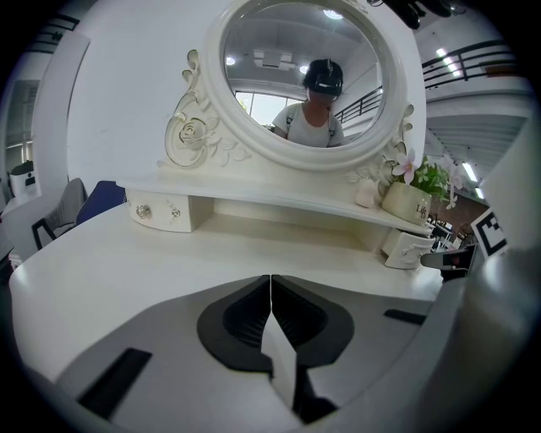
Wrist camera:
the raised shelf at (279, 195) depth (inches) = 7
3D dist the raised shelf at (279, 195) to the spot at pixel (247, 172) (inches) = 5
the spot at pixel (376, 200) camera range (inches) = 11
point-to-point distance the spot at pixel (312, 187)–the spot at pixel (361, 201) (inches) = 4
